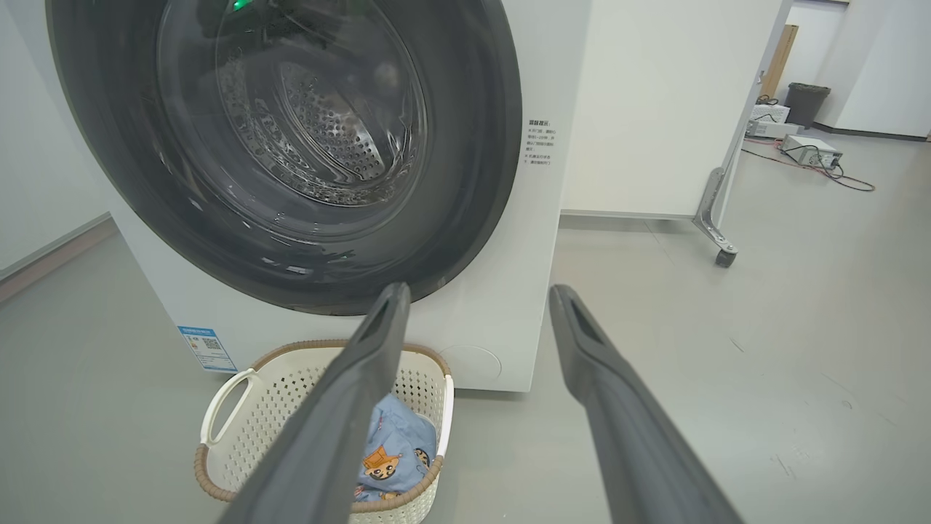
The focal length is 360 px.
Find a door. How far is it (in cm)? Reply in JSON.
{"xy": [473, 181], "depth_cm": 36.1}
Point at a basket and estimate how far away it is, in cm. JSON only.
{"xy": [241, 437], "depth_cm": 44.8}
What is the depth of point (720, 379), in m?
0.644
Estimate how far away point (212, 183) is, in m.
0.396
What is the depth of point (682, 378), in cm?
64.6
